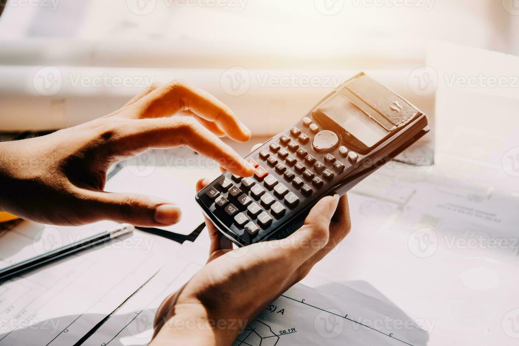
Estimate the true distance between the calculator display screen at [352, 120] and the calculator at [313, 161]. Report lengths in cm. 4.3
What depth would a depth sensor at the camera report for the calculator display screen, in cm? 41.2
What is the length of the calculator at [313, 161] at its widest or tallest, whichever is longer, in cm? 15.5
